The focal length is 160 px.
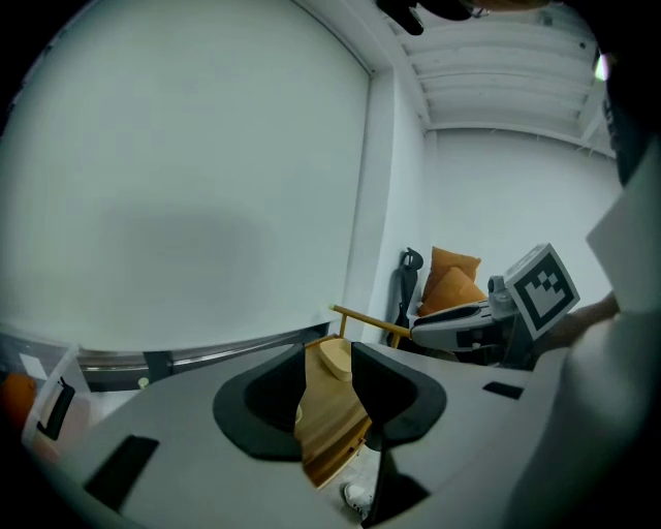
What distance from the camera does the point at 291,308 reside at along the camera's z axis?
671 millimetres

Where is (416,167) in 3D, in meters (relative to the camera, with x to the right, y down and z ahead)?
(0.776, -0.882, 1.154)

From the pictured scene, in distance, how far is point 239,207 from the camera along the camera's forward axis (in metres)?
0.452

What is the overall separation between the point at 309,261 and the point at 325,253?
0.341 ft

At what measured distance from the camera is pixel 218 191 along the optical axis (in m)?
0.395

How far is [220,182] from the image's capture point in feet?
1.285

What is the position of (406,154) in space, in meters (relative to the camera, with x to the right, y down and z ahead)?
(0.554, -0.812, 0.921)

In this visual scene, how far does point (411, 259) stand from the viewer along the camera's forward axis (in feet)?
3.823

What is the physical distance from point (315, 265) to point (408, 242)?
2.926 ft

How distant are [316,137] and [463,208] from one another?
1657 millimetres

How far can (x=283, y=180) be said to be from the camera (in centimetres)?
53.6

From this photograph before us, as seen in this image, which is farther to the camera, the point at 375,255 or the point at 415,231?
the point at 415,231

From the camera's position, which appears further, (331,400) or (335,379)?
(335,379)

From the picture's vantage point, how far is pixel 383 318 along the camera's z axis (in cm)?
112.6

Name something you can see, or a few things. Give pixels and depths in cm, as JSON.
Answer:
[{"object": "container", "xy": [336, 358], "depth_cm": 49.2}]

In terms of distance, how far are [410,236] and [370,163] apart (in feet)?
2.297

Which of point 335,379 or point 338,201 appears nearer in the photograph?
point 335,379

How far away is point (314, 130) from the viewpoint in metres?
0.571
